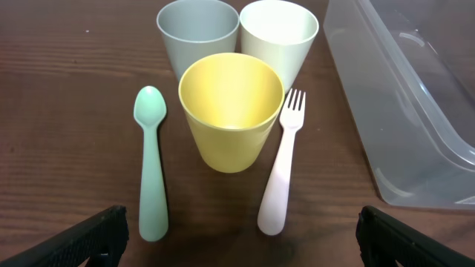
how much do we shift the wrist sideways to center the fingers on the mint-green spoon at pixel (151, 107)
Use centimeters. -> It comes to 9.1 centimeters left.
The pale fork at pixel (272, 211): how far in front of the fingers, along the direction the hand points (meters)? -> Roughly 0.081 meters.
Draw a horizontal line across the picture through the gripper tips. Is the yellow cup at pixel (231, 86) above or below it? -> In the picture, the yellow cup at pixel (231, 86) is above the gripper tips.
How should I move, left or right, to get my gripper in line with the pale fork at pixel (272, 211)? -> Right, no doubt.
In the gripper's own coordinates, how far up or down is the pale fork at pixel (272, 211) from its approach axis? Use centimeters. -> Move the gripper 7.4 centimeters down.
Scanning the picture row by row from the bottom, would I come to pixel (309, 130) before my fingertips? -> No.
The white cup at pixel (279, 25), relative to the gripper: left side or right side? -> Right, as far as I can tell.
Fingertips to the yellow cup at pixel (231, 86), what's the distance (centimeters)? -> It measures 13.5 centimeters.
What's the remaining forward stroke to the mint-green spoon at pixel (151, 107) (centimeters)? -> 16.5 centimeters along the approach axis.
